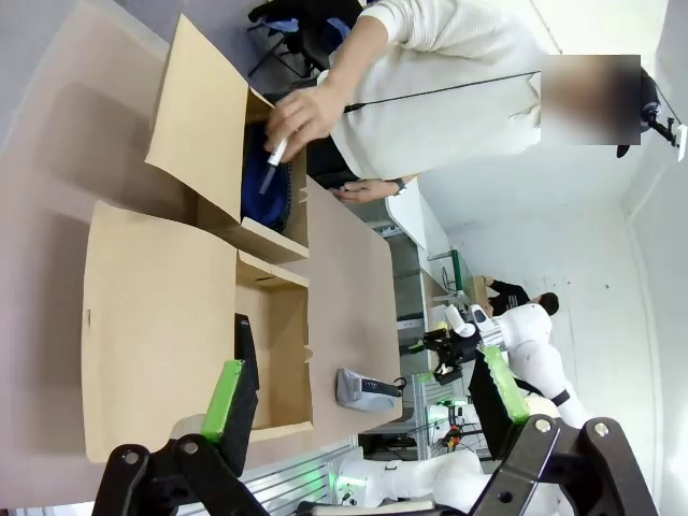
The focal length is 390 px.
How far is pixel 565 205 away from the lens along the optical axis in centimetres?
359.7

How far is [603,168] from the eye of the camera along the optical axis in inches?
118.28

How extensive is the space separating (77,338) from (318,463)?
2.565 feet

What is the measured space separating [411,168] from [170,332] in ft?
2.49

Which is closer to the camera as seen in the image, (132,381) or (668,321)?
(132,381)

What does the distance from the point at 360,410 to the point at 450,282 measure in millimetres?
1715

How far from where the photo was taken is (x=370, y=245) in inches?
46.94

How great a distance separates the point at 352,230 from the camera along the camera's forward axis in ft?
3.56

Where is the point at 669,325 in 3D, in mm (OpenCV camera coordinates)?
(2996, 566, 2658)

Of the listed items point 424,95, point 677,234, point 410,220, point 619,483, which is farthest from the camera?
point 677,234

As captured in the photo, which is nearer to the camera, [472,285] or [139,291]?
[139,291]

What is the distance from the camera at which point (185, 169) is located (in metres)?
0.39

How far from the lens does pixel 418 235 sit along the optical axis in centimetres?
183.9

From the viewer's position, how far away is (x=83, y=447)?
1.027 ft

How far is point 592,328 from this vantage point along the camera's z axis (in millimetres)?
3262

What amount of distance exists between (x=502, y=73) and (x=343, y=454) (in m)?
1.08

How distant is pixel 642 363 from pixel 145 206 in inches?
161.69

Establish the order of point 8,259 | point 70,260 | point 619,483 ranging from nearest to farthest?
1. point 619,483
2. point 8,259
3. point 70,260

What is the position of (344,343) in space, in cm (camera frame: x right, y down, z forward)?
(0.2, 19.0, 91.8)

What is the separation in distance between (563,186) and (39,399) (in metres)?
4.00

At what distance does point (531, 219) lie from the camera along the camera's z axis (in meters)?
3.86

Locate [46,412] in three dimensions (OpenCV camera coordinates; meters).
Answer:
(-0.294, 0.147, 0.285)

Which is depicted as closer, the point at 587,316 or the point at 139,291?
the point at 139,291
